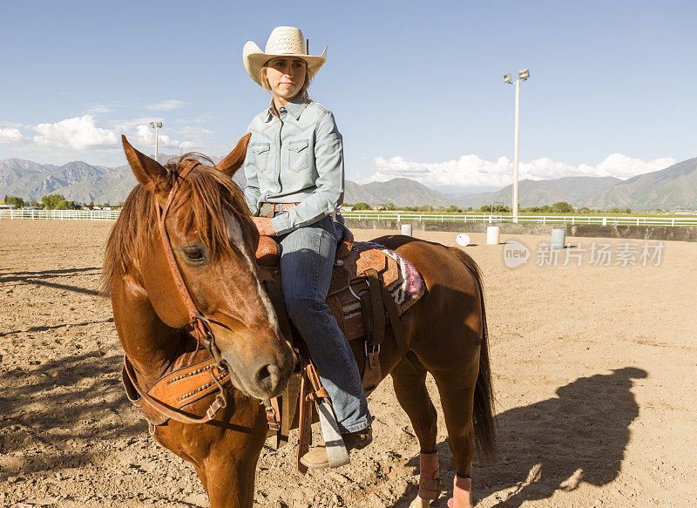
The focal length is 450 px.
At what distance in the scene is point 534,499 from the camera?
3504 millimetres

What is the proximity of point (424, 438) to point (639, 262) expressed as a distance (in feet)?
53.2

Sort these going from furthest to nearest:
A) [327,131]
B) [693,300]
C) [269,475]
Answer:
[693,300] → [269,475] → [327,131]

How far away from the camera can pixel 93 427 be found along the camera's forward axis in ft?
14.0

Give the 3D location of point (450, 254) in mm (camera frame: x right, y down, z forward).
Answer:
(785, 0, 3422)

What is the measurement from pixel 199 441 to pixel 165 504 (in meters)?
1.67

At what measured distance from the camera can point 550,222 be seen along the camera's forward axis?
31.3 meters

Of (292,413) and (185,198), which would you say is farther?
(292,413)

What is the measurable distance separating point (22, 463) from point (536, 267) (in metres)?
14.6

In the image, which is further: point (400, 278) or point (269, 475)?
point (269, 475)

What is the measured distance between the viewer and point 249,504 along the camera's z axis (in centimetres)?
220

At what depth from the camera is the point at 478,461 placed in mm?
3988

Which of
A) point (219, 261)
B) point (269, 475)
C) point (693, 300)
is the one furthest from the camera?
point (693, 300)

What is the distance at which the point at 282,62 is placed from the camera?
246 cm

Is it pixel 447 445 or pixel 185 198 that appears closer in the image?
pixel 185 198

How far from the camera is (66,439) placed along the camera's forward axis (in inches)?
159

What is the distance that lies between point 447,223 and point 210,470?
30011mm

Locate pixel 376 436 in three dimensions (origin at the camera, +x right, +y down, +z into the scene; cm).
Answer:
(28, 180, 442)

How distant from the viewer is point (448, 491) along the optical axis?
3.71 metres

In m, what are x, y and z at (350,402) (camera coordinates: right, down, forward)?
(0.01, 0.77, 2.32)

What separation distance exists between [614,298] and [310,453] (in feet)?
33.4

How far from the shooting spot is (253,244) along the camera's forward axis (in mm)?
1873

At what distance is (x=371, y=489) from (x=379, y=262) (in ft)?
6.72
